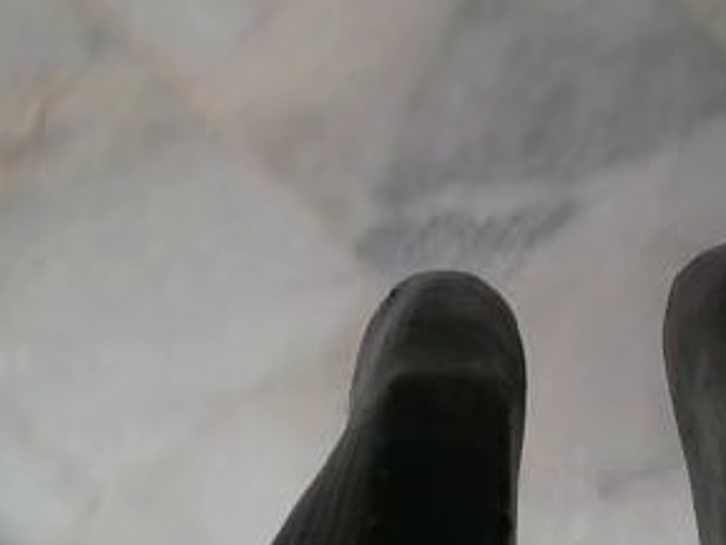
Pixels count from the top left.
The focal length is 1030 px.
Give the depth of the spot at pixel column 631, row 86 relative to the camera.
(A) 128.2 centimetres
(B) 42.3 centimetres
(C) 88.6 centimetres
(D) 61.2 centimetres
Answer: (D)
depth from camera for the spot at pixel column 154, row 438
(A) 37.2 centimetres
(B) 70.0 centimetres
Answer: (B)
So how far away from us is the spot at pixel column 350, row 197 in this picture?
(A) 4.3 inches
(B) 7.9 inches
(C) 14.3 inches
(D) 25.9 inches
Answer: (D)
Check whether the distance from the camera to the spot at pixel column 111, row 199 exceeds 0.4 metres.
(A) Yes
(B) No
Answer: (A)
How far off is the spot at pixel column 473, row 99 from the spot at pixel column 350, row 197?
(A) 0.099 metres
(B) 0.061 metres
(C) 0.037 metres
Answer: (A)
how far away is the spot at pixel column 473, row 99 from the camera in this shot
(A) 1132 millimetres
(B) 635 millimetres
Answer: (B)
